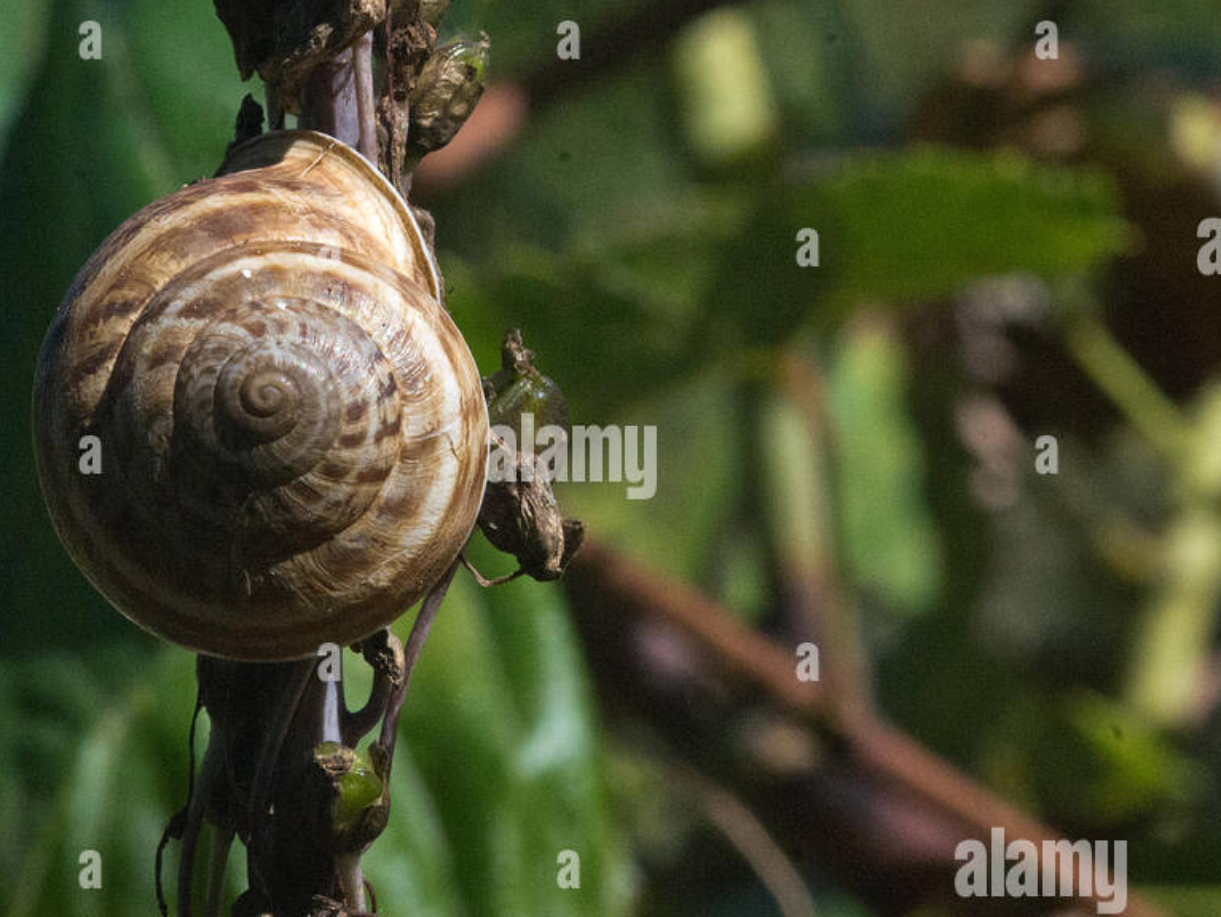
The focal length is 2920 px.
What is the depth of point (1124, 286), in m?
0.192
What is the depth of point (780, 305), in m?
0.164
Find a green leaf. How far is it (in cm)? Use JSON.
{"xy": [496, 823], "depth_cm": 14.5}
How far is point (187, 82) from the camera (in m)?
0.139
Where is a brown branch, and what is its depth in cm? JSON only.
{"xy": [982, 815], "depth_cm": 16.1}
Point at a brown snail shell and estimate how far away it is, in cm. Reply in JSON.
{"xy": [265, 410], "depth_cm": 9.2}
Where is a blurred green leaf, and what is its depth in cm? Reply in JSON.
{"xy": [922, 230], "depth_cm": 15.8}
